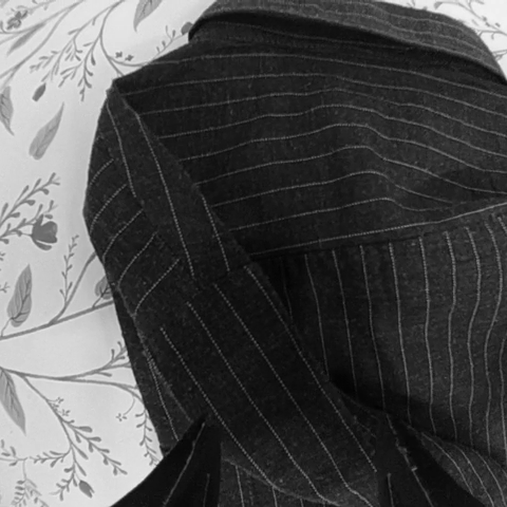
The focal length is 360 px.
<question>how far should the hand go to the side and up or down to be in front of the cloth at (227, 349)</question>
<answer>left 0.022 metres; up 0.013 metres</answer>
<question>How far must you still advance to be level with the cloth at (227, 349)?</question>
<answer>0.021 metres</answer>
